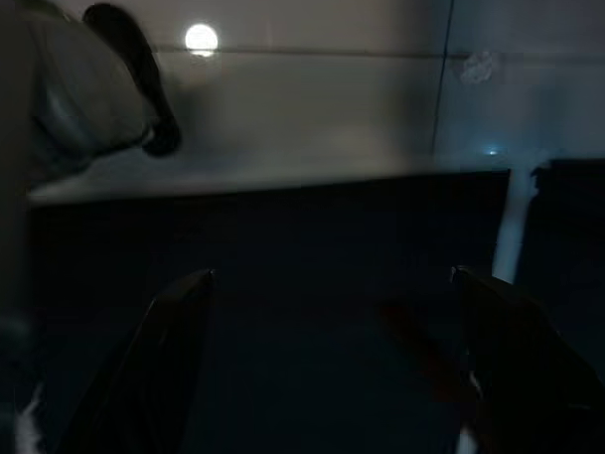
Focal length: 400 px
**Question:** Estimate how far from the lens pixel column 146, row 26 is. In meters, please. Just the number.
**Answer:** 0.503

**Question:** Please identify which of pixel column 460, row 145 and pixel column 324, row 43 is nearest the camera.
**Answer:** pixel column 324, row 43

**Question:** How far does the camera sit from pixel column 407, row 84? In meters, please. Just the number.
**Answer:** 0.598

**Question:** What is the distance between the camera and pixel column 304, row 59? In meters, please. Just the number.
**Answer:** 0.560

